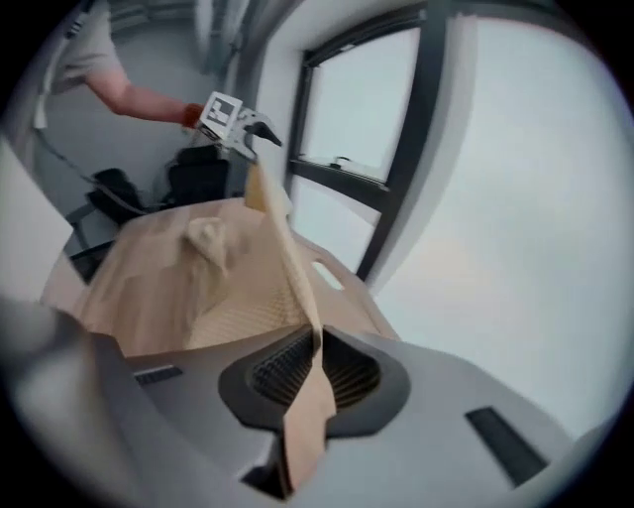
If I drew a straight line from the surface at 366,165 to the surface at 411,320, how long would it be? 29.8 in
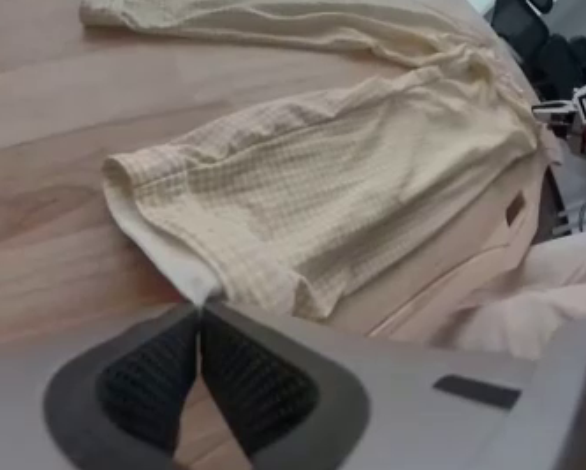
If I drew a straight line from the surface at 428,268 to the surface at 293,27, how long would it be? 11.3 in
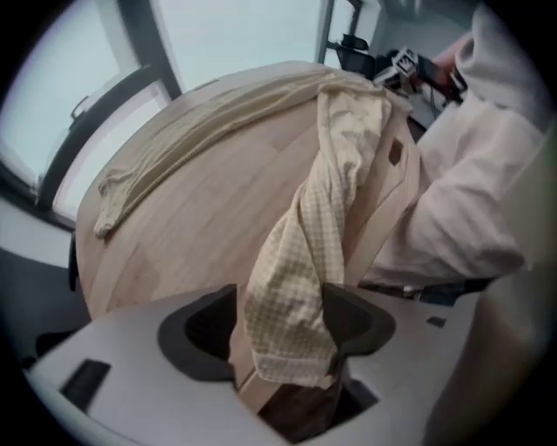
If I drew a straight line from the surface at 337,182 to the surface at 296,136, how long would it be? 5.4 in
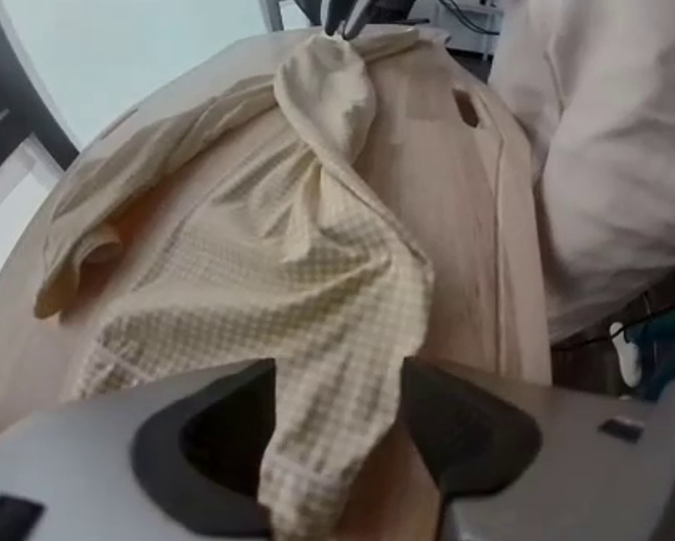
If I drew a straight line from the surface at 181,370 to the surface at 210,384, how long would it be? 3.7 in
